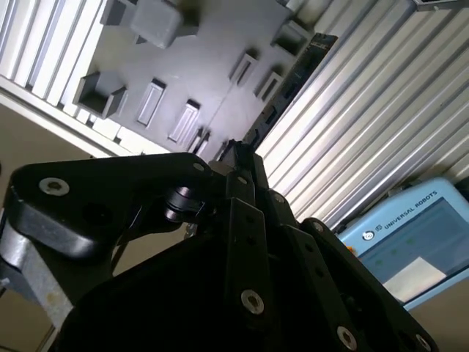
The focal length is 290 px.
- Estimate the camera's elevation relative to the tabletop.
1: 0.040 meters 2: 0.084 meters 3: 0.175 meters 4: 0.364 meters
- 4: 0.364 meters
